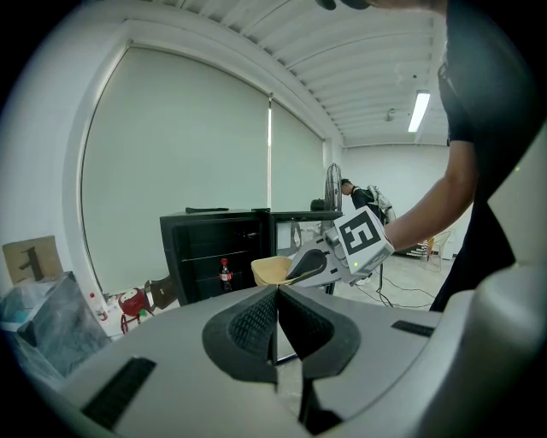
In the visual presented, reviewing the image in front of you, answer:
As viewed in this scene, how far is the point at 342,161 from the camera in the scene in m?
3.29

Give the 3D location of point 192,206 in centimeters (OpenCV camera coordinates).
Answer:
(-71.2, -10.6, 100.2)

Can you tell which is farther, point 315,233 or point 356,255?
point 315,233

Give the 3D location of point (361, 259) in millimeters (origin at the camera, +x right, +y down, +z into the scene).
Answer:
(118, 56, 154)

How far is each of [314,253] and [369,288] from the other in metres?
1.82

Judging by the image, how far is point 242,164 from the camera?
1.32 metres

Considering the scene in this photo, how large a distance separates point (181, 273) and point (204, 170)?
95.3 centimetres

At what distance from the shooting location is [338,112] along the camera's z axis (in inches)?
82.49

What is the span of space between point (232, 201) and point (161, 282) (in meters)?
0.95

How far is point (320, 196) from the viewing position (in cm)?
278.4

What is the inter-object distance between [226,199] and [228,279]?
2.853ft

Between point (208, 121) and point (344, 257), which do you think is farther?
point (208, 121)

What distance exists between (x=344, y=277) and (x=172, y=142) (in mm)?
1332

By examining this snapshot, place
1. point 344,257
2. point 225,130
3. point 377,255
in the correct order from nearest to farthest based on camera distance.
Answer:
point 377,255
point 344,257
point 225,130

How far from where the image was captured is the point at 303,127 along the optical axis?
2139mm

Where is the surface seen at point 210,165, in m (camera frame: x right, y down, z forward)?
(-0.598, -0.495, 1.075)

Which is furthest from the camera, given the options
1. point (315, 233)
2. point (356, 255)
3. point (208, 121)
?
point (208, 121)

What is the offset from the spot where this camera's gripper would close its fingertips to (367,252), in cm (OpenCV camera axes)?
(11.6, -0.7, 4.0)

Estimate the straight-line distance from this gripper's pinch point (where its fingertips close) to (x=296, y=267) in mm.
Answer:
157

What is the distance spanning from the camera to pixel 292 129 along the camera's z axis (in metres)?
1.90

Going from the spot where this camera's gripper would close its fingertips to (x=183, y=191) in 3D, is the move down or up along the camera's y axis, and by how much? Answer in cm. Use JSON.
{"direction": "up", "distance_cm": 28.2}

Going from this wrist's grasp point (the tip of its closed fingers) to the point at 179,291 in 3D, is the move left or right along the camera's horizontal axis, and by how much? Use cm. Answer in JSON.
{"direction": "left", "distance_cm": 35.8}

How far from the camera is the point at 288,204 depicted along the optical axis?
1948 millimetres

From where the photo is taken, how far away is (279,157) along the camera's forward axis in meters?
1.73

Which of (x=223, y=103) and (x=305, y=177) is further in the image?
(x=305, y=177)

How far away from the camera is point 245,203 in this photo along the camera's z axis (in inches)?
55.40

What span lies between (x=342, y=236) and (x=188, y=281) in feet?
1.97
